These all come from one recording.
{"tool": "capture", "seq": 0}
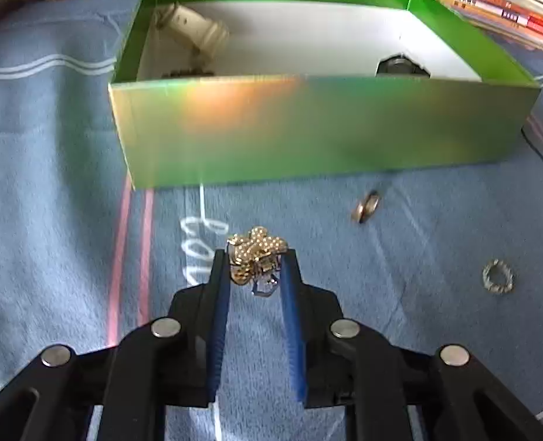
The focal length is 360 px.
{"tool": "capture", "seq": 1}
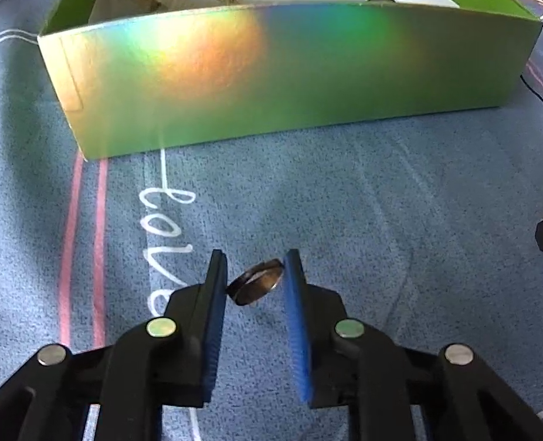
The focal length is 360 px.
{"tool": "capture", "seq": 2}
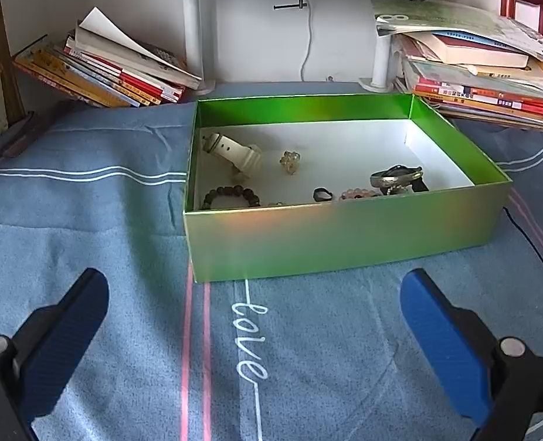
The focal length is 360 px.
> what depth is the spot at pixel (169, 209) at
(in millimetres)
351 millimeters.
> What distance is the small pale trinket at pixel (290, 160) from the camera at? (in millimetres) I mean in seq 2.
393 millimeters.
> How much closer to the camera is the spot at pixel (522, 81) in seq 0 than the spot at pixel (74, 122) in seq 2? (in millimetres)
301 millimeters.
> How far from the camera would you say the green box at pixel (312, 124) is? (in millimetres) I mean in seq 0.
181 millimeters.
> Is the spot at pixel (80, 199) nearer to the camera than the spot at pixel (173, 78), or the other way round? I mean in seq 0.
The spot at pixel (80, 199).
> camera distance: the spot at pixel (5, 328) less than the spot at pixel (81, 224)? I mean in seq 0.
Yes.
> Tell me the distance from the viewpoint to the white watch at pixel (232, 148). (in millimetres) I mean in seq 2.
341 millimeters.
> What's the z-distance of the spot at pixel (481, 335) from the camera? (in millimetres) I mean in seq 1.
130 millimeters.
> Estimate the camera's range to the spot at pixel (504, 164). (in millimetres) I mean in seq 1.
184 millimeters.
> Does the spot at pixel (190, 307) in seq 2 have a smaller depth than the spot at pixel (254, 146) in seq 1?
No.
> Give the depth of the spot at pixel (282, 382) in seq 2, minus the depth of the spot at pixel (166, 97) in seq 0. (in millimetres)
68 millimeters.
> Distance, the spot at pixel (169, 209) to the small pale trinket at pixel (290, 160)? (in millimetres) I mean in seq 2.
141 millimeters.
